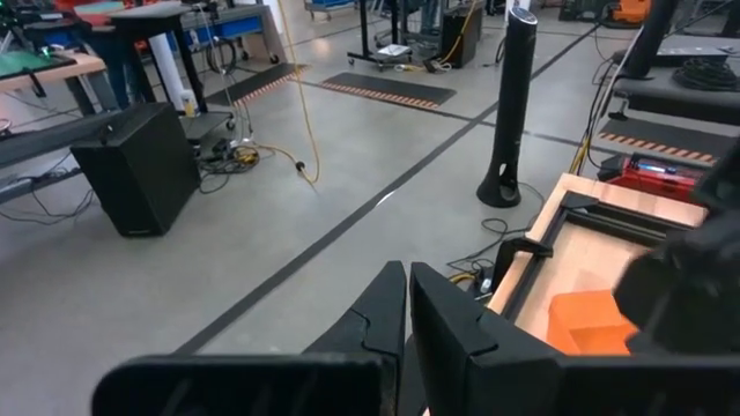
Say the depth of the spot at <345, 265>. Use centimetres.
It's about 184.5 cm away.
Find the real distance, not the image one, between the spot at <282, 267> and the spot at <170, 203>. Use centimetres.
It's about 85.1 cm.
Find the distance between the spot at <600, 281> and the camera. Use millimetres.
About 586 mm from the camera.
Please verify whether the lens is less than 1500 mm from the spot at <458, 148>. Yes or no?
No.
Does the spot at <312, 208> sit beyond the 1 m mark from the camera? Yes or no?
Yes.
